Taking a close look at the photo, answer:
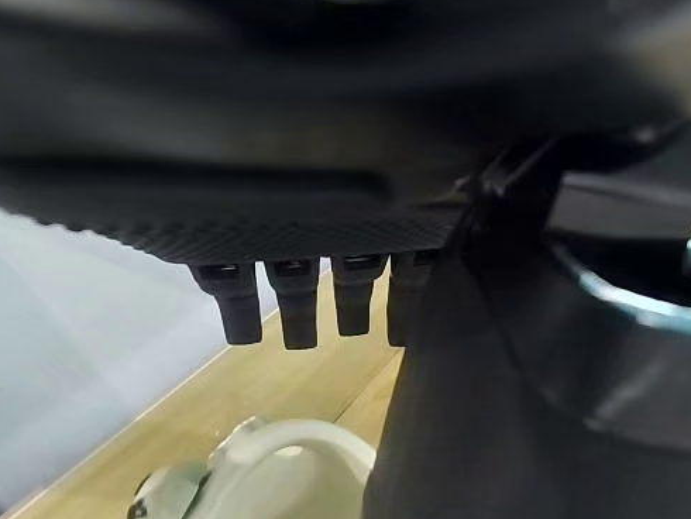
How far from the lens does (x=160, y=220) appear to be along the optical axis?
2.58 inches

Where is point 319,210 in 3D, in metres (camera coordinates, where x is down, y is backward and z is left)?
(-0.007, -0.067, 0.004)

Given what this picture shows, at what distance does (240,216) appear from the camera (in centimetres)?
6.6

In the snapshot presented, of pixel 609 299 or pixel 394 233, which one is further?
pixel 394 233

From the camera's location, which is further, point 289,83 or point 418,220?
point 418,220

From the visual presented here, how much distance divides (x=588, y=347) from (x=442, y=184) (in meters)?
0.029

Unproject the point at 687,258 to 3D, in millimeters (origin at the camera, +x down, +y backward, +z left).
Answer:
(0, -59, -46)

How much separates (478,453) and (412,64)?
0.180 ft

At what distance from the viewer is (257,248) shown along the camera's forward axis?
0.285 ft

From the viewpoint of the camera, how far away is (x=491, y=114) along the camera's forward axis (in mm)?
54

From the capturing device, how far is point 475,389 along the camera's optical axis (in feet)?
0.207

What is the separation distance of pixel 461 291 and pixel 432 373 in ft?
0.050

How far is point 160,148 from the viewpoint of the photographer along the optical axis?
54mm

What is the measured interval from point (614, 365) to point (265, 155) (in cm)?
5.1

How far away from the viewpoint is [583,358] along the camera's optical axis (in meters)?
0.054

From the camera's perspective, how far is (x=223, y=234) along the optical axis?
0.077 m

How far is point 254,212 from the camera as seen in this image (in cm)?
6.5

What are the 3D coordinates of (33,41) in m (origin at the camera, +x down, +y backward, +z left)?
(-0.022, -0.045, 0.032)

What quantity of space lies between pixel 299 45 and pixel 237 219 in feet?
0.094

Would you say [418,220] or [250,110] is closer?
[250,110]
